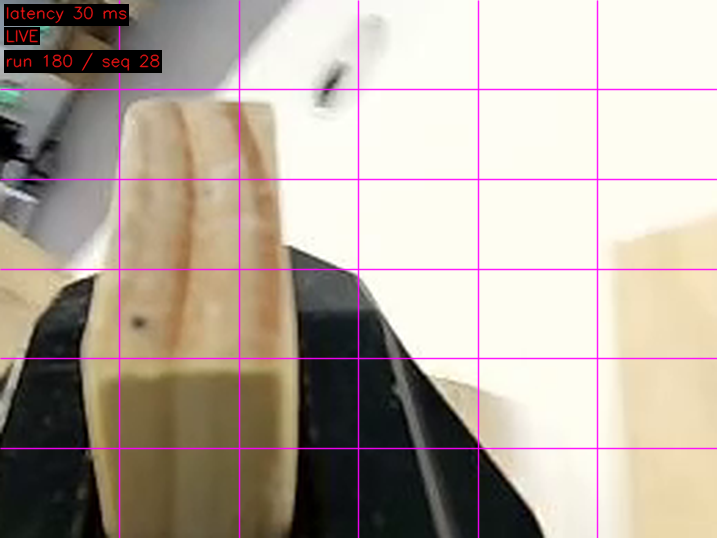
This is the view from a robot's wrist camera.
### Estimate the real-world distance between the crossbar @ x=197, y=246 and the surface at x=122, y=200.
around 0.009 metres

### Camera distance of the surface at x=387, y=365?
around 0.071 metres

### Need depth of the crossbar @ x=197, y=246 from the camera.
around 0.061 metres

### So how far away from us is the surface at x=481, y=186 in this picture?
around 0.298 metres

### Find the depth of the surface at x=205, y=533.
around 0.059 metres

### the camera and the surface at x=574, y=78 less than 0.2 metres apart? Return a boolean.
false

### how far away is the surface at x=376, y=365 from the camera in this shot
around 0.071 metres

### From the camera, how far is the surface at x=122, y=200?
around 0.065 metres

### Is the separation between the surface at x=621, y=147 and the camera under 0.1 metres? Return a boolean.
false

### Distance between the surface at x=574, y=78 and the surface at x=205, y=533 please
around 0.249 metres

